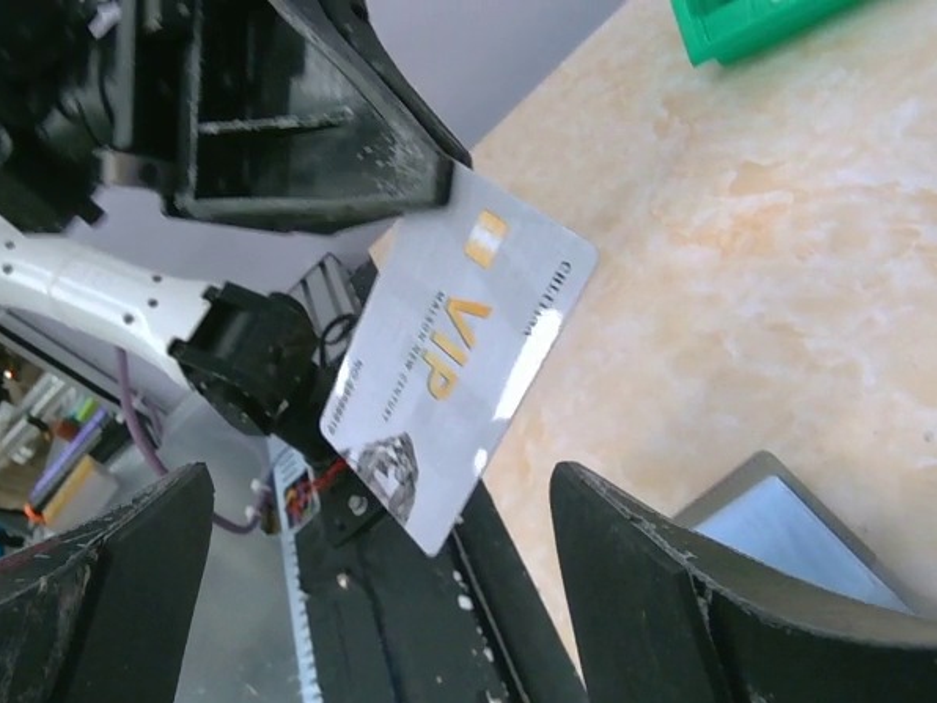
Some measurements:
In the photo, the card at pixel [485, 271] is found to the right of the gripper.
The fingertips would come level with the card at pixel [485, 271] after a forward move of 0.038 m.
